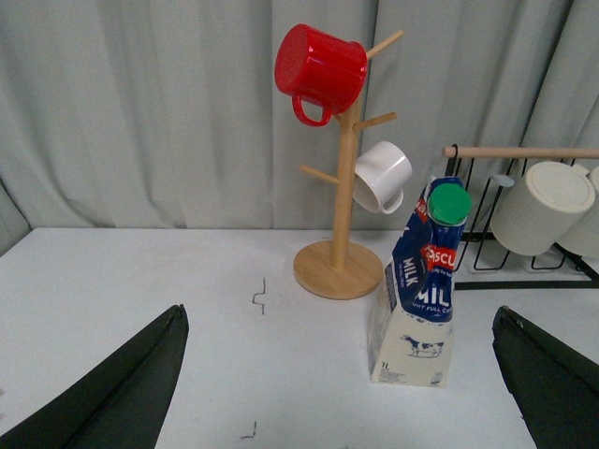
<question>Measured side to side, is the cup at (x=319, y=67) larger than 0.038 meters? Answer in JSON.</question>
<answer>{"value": true}</answer>
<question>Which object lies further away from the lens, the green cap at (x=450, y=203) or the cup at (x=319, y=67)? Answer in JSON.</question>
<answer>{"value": "cup"}</answer>
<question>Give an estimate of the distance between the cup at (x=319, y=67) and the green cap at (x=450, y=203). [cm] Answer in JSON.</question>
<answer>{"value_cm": 17.3}</answer>
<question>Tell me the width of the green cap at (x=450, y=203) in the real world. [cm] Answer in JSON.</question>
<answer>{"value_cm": 3.0}</answer>
